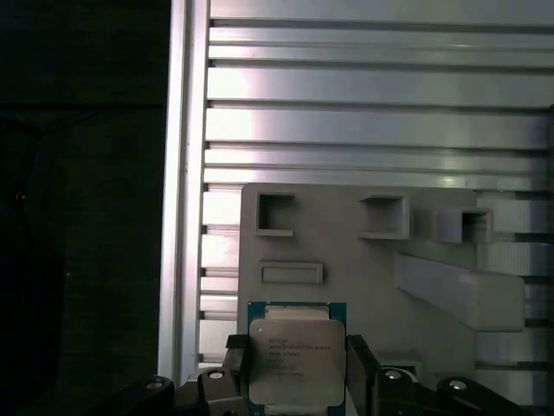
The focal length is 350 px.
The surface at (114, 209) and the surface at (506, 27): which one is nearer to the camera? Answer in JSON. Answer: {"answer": "surface at (506, 27)"}
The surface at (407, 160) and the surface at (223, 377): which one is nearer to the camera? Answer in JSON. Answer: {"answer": "surface at (223, 377)"}
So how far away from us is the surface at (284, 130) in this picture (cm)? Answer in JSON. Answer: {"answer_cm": 32.7}
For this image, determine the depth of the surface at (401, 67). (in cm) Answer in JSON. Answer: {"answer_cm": 32.7}
